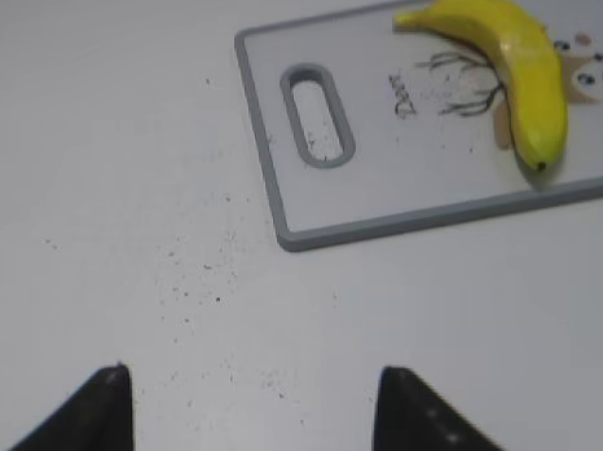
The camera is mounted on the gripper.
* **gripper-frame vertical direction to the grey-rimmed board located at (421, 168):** down
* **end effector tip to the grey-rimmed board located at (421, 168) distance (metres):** 0.34
